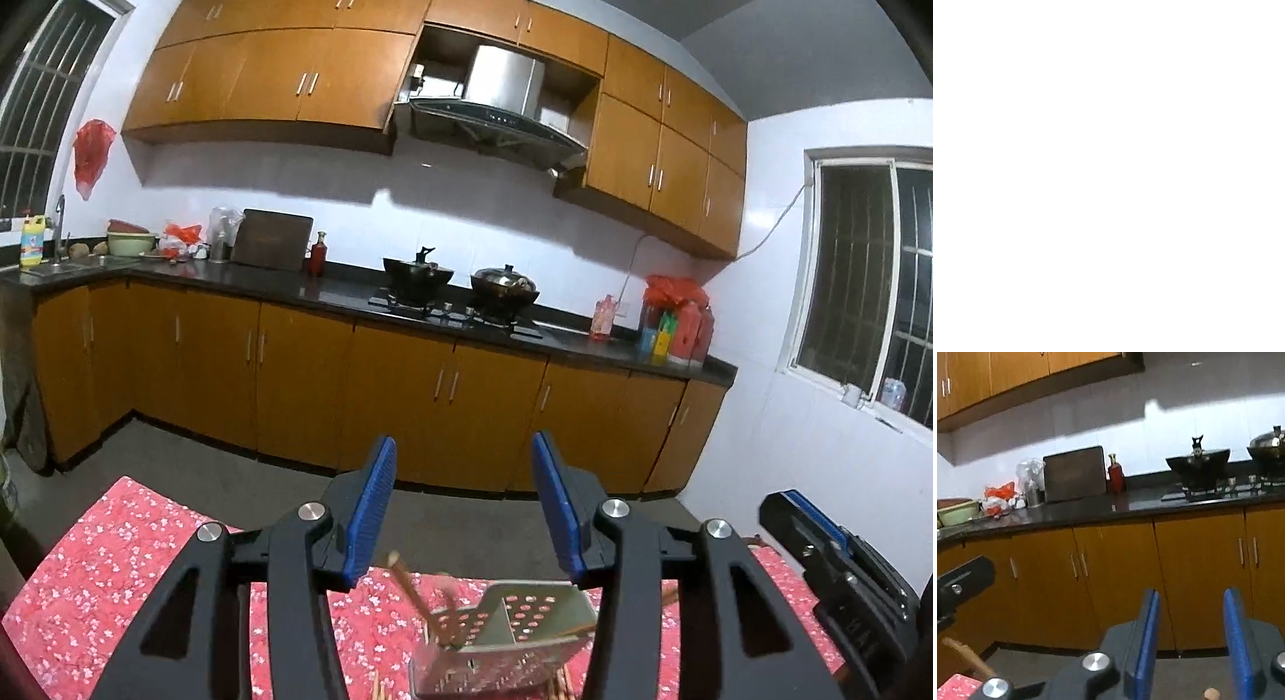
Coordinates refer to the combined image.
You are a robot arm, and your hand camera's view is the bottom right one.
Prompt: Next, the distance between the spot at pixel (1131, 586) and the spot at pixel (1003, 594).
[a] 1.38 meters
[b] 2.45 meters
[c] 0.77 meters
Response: [c]

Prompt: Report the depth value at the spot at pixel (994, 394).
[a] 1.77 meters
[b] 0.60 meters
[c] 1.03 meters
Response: [a]

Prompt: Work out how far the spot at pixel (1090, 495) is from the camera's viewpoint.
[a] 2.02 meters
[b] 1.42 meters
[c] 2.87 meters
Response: [a]

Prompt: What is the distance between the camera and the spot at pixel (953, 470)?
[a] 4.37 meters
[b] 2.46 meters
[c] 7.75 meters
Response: [b]

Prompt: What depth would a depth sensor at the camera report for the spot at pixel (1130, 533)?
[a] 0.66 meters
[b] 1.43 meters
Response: [b]

